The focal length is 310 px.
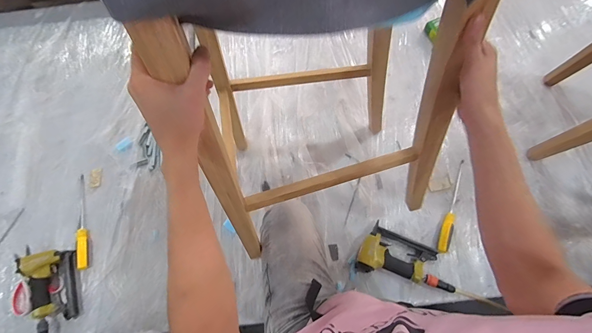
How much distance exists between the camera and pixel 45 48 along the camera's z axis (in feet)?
3.764

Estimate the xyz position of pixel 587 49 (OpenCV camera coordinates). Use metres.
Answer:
(0.792, -0.317, 0.842)

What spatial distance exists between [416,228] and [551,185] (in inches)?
16.63

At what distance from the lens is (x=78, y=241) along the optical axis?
0.887 metres

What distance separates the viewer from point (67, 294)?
0.843m

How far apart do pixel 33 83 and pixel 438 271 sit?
144.8 cm

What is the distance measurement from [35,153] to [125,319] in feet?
2.016

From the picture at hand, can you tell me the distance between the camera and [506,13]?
1066 millimetres

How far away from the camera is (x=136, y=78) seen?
0.323m

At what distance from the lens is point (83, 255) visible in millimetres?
872

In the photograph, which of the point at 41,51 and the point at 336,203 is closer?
the point at 336,203

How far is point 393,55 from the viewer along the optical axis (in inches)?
41.54

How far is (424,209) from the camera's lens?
2.924ft

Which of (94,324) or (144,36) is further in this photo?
(94,324)

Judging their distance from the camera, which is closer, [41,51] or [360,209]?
[360,209]

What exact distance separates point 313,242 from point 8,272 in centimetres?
87.2

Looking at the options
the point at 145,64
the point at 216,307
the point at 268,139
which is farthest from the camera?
the point at 268,139

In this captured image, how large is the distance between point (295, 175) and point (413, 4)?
0.660 metres

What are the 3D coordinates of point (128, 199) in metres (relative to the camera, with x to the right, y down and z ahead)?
(-0.497, 0.097, 0.922)

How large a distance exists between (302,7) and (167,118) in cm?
18.0

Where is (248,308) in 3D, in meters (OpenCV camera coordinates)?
(-0.128, 0.384, 0.838)

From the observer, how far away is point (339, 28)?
288 millimetres

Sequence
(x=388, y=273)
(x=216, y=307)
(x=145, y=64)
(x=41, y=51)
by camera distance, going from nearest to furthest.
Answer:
(x=145, y=64) → (x=216, y=307) → (x=388, y=273) → (x=41, y=51)
